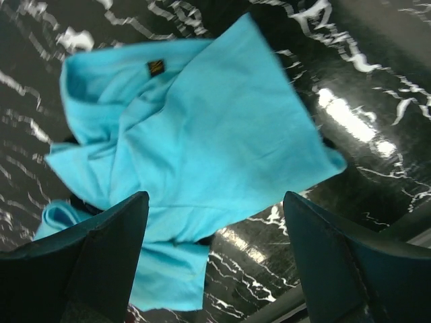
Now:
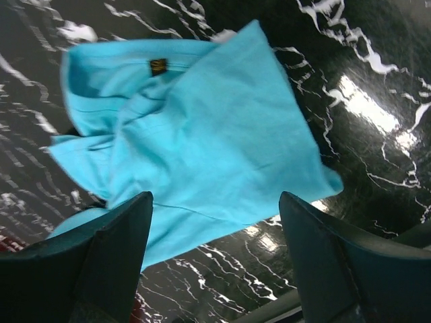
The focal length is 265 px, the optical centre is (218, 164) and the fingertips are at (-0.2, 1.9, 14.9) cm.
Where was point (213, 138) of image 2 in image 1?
[214, 133]
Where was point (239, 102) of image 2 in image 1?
[237, 94]
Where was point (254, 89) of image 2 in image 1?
[250, 79]
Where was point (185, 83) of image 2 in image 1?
[183, 81]
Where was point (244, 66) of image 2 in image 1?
[239, 57]
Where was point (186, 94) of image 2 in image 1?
[185, 92]
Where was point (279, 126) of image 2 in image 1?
[277, 112]
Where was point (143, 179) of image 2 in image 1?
[149, 184]
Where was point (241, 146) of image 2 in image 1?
[242, 137]
